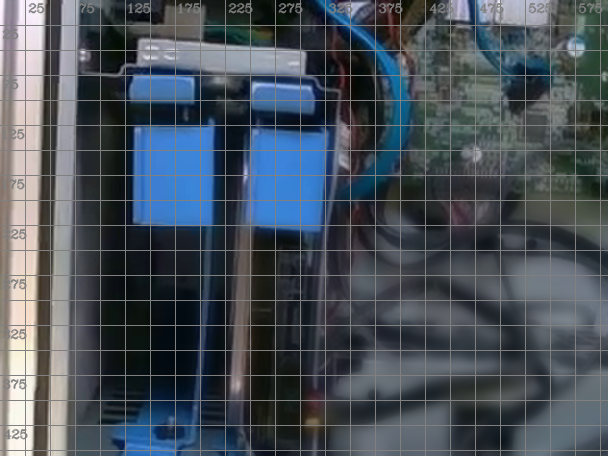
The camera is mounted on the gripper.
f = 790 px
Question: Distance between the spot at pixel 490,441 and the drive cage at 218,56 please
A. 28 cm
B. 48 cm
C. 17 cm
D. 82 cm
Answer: C

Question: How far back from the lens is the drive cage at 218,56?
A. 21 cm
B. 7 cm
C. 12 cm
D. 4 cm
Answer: A

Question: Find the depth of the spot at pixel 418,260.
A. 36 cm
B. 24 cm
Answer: A

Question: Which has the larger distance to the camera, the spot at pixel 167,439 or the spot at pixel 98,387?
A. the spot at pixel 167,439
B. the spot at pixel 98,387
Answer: B

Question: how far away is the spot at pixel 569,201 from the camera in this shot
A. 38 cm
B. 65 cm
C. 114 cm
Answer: A

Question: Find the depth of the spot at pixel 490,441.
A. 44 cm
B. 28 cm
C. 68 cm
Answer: B

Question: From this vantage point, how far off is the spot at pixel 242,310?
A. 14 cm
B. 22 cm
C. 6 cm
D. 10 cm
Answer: B

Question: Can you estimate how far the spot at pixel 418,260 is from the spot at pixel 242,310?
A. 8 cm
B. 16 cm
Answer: B

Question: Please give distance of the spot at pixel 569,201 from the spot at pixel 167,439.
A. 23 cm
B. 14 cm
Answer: A

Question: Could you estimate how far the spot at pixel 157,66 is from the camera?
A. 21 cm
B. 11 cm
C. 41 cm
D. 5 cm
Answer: A

